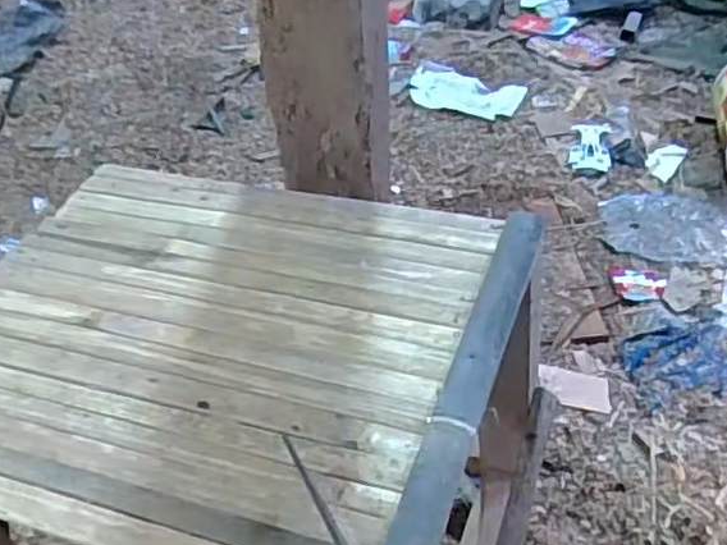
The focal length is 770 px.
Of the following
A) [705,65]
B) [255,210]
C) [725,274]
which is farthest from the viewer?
[705,65]

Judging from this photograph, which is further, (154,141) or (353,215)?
(154,141)

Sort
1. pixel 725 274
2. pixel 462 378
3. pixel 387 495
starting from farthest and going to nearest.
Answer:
pixel 725 274 > pixel 462 378 > pixel 387 495

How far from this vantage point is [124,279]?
58.5 cm

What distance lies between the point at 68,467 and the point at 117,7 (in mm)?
1454

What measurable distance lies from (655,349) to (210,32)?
1108 mm

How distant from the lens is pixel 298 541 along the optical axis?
1.334 ft

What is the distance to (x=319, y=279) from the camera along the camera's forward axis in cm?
56.2

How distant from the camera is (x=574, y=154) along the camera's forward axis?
131.4 cm

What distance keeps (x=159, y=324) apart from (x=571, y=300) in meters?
0.682

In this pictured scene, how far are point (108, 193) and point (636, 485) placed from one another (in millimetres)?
638

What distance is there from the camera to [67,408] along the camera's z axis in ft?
1.617

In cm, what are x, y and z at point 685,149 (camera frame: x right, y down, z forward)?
(55.2, -21.2, 131.6)

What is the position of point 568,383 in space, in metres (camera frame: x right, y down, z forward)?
(0.261, 0.140, 0.964)

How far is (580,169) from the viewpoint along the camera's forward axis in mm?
1287

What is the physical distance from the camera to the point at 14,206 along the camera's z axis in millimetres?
1241

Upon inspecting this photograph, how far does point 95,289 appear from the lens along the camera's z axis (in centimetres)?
57.7

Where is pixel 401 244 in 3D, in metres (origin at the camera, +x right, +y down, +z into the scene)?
(0.029, -0.020, 0.583)

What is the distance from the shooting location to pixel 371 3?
671 mm

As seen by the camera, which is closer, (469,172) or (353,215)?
(353,215)

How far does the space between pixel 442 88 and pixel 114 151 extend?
60.1 cm

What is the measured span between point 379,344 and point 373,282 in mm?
62

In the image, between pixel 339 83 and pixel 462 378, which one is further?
pixel 339 83
